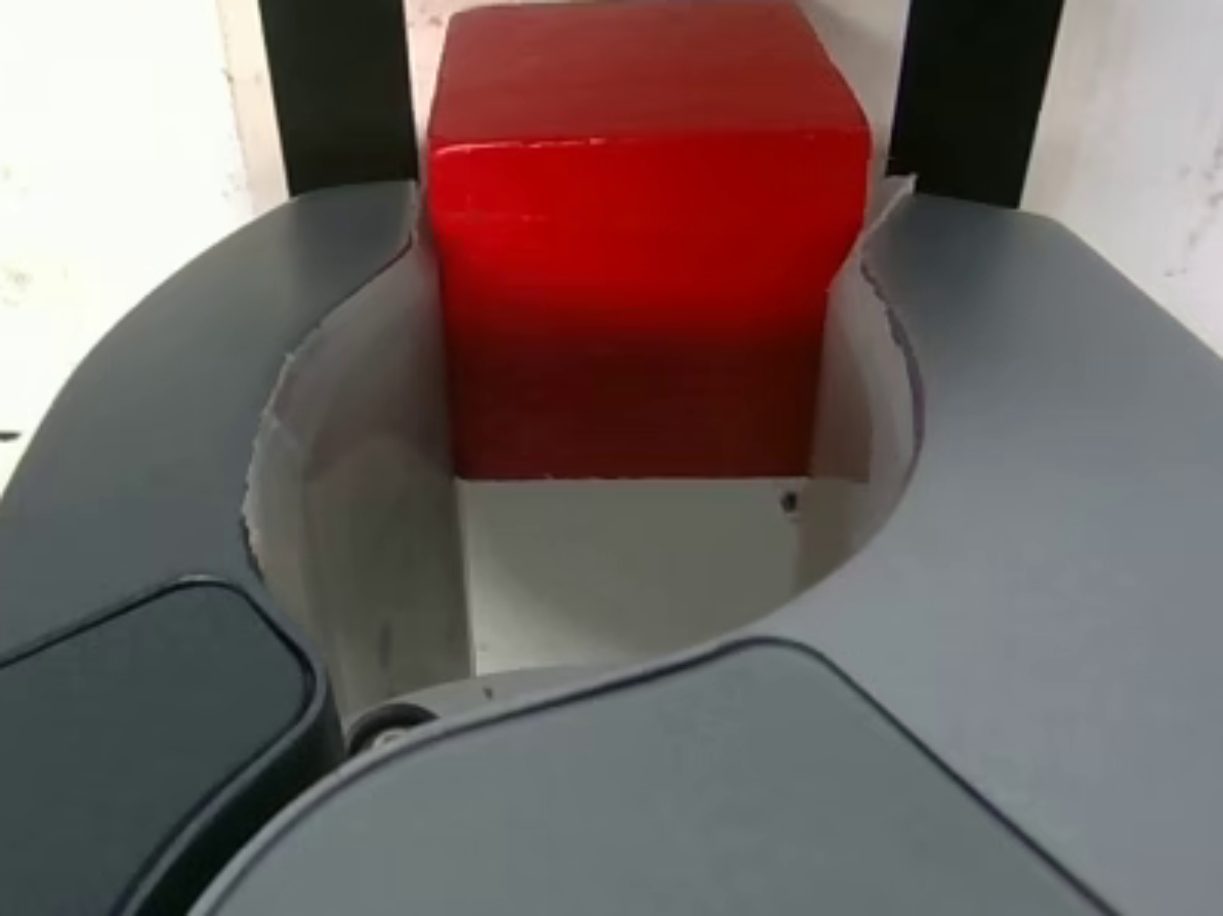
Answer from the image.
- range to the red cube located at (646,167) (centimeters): 10.8
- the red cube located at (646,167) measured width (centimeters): 3.8
